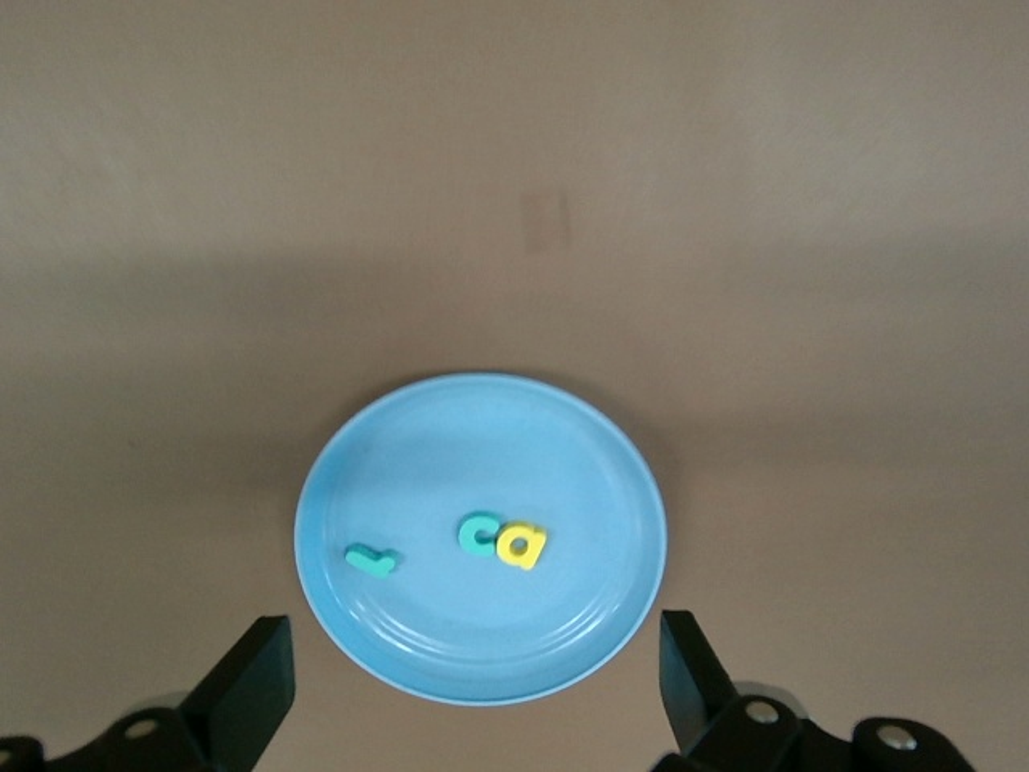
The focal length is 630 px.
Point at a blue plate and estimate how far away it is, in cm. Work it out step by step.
Location: (462, 628)
Edge pixels: (296, 539), (666, 539)
Apparent size = 666 − 296 = 370 px
Actual size ≈ 19.6 cm
Depth = focal length × actual size ÷ apparent size = 630 × 19.6 ÷ 370 = 33.4 cm
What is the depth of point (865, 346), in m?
0.332
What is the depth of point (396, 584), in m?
0.356
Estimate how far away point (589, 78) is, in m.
0.292
